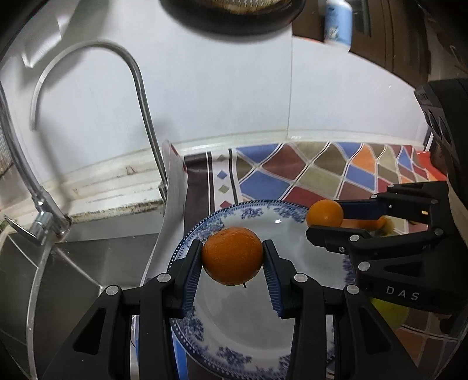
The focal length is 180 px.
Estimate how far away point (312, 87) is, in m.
0.264
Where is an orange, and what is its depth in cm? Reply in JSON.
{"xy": [232, 256], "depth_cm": 9.6}
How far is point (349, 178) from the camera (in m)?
0.302
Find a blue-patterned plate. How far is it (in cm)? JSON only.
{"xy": [292, 243], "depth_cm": 20.3}
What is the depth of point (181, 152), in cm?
30.0
